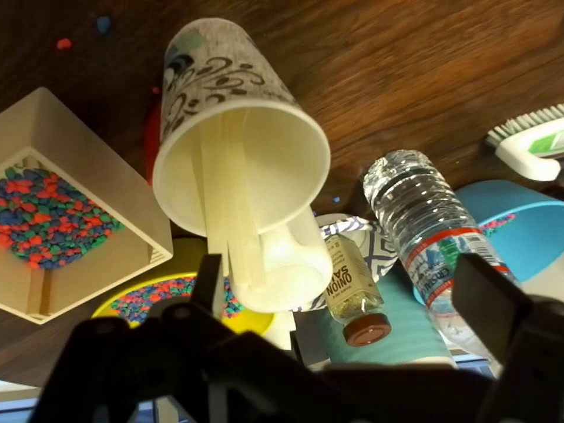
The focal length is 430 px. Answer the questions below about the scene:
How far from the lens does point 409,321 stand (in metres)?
0.464

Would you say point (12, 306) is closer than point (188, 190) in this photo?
No

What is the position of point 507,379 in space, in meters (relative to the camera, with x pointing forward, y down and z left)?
(0.085, 0.032, -0.043)

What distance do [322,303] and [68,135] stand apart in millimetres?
322

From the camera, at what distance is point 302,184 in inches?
9.04

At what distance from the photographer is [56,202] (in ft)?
1.081

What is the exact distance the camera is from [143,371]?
10.9 cm

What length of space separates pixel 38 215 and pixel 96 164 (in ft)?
0.306

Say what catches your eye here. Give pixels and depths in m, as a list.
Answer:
- pale cream cutlery [227,194]: 0.215 m
- cup [227,76]: 0.205 m

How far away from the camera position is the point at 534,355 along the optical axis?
9.4 centimetres

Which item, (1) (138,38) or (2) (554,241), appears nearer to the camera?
(1) (138,38)

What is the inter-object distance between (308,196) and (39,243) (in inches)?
9.80

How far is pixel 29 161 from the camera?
0.994 feet

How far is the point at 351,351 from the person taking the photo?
470mm

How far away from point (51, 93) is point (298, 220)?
0.184 metres

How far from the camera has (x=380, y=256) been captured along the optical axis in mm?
456

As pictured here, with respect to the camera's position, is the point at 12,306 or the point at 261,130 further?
the point at 12,306

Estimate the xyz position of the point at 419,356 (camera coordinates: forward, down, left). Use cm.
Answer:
(44.0, 14.6, -13.7)
